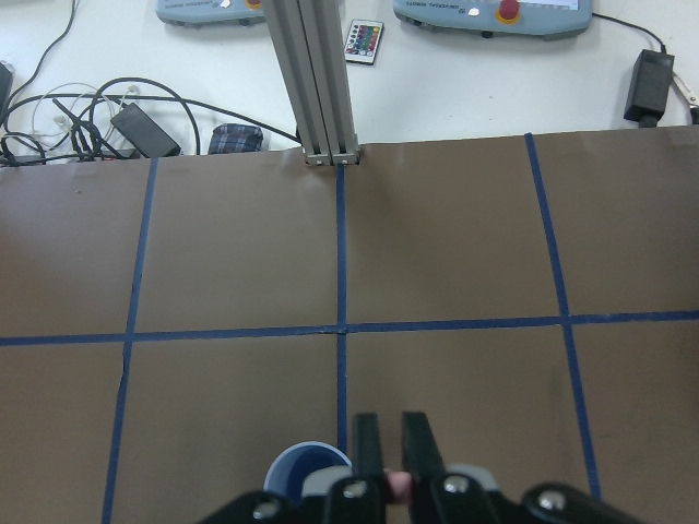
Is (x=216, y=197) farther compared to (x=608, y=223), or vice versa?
(x=216, y=197)

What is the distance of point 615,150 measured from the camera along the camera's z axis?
24.25 inches

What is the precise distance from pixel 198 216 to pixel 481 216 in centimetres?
34.5

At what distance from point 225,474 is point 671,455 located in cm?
44.3

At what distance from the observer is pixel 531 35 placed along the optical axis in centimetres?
74.4

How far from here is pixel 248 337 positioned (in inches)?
22.29

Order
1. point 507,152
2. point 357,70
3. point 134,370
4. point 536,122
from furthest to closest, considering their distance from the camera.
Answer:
point 357,70 → point 536,122 → point 507,152 → point 134,370

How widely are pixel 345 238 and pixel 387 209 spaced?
6.2cm

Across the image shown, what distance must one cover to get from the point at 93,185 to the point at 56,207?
0.177 feet

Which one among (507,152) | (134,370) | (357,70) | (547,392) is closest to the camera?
(547,392)

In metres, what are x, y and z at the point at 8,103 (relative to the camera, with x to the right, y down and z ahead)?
(-0.549, -0.246, 0.791)

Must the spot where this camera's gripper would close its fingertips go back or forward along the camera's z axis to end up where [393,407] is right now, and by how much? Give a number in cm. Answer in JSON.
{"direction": "forward", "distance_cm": 36.7}

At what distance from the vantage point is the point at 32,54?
828 mm

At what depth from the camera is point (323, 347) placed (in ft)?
1.821

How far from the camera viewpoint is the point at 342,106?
1.771 ft

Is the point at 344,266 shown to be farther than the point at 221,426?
Yes

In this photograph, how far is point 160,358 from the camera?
0.564 m

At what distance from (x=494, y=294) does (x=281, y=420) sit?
0.269 m

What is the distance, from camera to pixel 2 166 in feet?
2.334

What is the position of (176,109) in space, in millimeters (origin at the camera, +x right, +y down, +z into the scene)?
(-272, -226, 763)

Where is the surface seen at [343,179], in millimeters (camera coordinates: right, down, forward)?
(-16, -99, 630)

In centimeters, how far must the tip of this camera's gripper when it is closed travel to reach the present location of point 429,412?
38.1

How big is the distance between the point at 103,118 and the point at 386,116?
42.5 cm

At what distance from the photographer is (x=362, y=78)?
2.490 ft

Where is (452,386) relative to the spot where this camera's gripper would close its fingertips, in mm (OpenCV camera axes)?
(91, 75, 370)

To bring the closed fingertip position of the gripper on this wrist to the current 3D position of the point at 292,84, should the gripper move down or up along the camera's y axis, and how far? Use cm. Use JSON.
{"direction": "up", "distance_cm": 23.6}

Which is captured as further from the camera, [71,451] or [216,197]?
[216,197]
